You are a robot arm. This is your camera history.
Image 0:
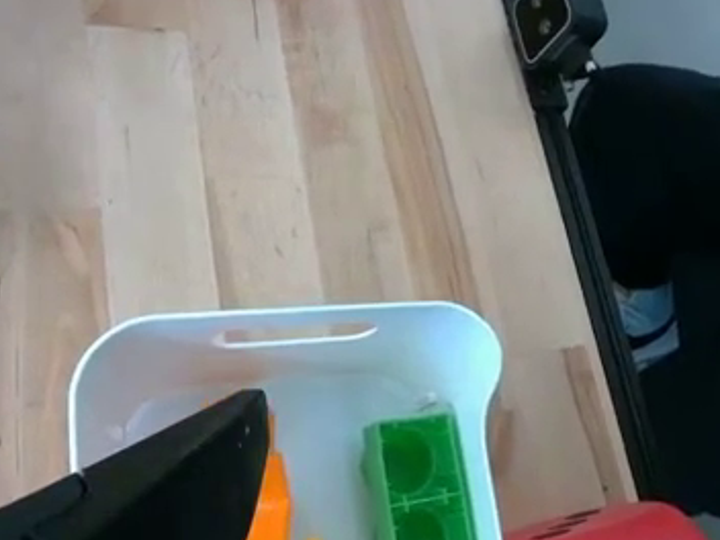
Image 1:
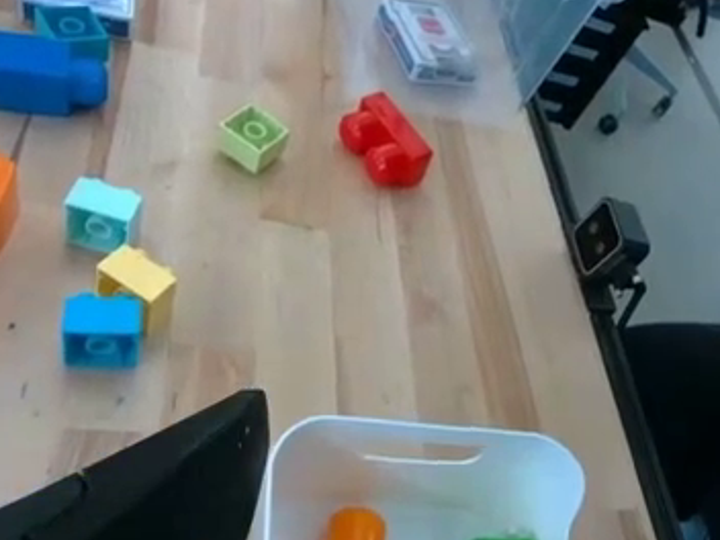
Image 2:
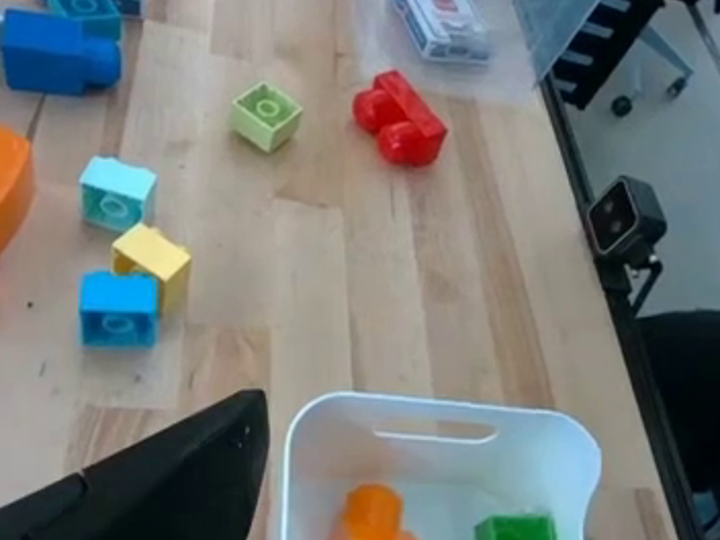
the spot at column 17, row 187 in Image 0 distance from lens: 29.2 cm.
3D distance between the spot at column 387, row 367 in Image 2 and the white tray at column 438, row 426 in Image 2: 7.6 cm.
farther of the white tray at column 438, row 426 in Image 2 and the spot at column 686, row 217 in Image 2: The spot at column 686, row 217 in Image 2.
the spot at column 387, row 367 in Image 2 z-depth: 36.8 cm.
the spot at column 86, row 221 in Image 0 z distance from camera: 29.5 cm.
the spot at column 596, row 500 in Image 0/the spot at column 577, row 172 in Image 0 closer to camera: The spot at column 596, row 500 in Image 0.
